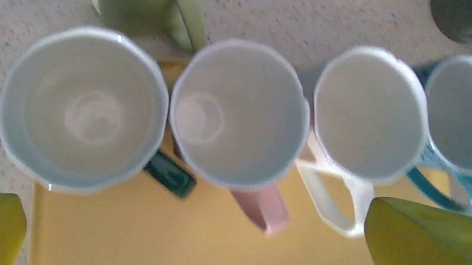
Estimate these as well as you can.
Horizontally speaking, does the white mug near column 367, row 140 need to move left or right to be in the middle of the image?
1: right 2: left
Answer:
2: left
Toward the yellow tray near column 129, row 241, does the white mug need to move up or down in the image?
1: up 2: down
Answer:
2: down
To bring the white mug to the yellow tray near column 129, row 241, should the robot move it toward the left or the right side of the image?
1: right 2: left
Answer:
2: left
